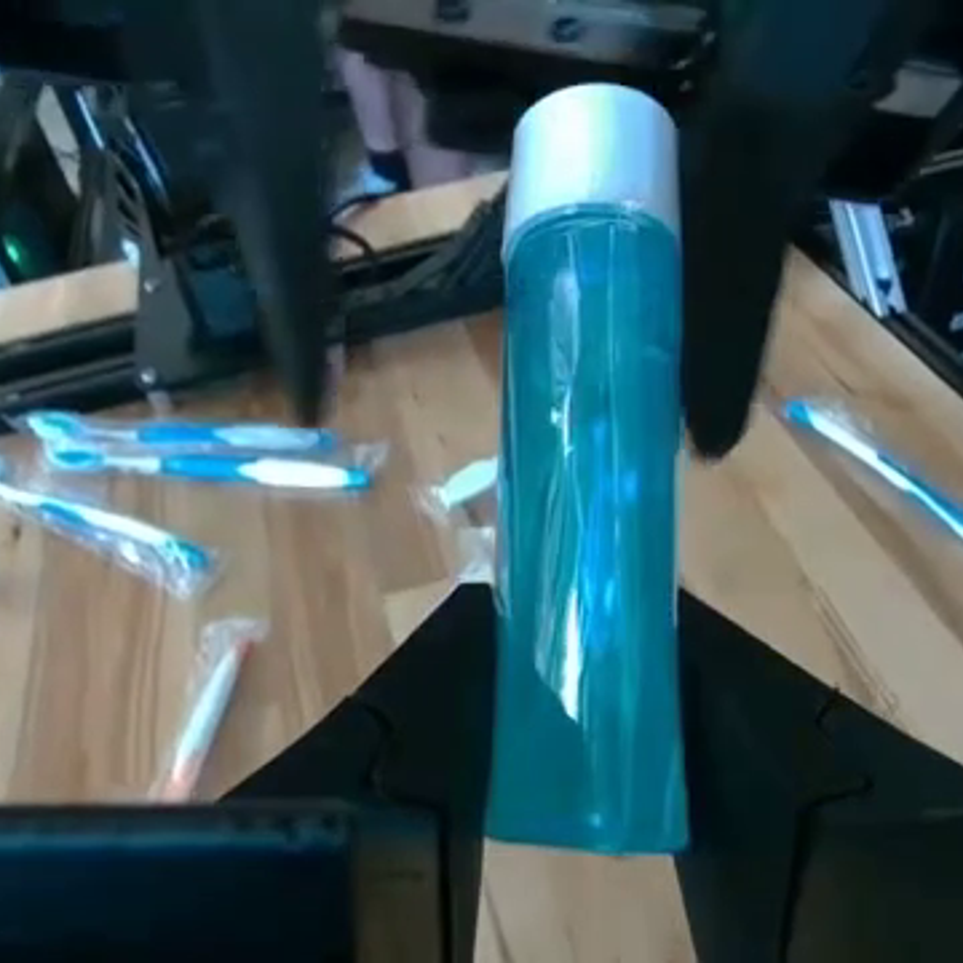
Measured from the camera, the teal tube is 8.8 cm away.
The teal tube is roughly 1.9 cm across.
